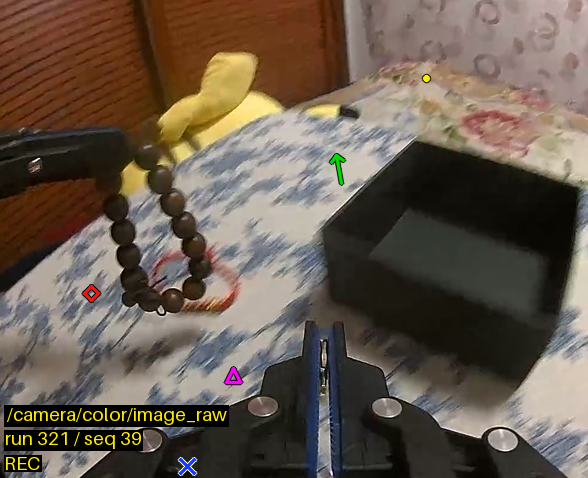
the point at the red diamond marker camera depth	27 centimeters
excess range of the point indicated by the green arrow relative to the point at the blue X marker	31 centimeters
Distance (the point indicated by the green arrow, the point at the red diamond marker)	27 centimeters
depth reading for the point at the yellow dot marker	123 centimeters
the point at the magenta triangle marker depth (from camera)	20 centimeters
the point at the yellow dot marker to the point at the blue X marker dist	143 centimeters
